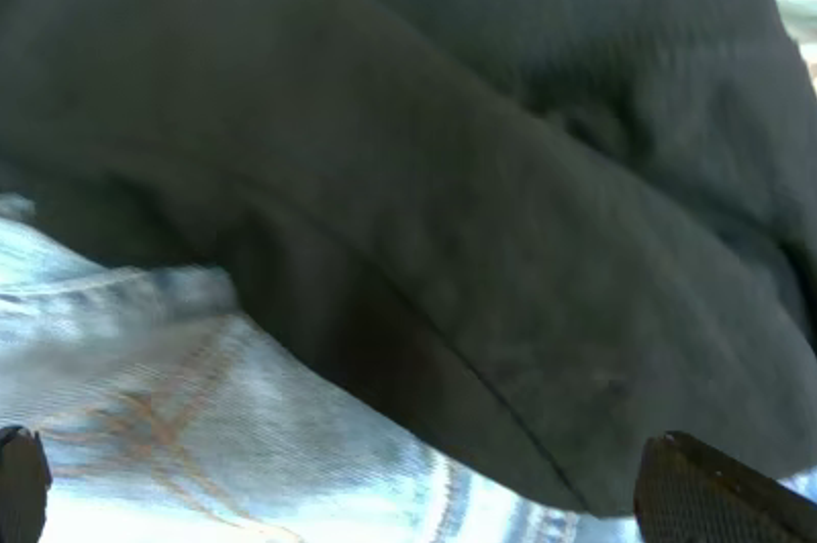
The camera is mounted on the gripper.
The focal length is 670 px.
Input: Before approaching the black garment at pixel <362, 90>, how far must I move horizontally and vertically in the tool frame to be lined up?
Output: right 4 mm, up 38 mm
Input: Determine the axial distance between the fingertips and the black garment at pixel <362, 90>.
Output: 69 mm
